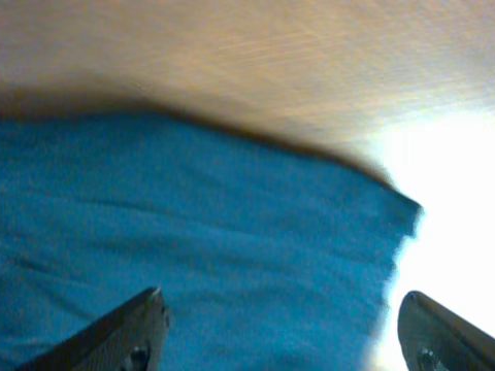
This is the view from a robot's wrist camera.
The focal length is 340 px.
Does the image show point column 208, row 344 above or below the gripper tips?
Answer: below
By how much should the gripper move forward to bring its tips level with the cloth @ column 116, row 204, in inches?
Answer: ~4.1in
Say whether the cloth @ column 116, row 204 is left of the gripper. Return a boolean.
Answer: true
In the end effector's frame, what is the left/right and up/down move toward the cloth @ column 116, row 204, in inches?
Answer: 3.9in left and 0.9in down
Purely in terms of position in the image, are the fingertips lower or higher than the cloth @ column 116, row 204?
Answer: lower
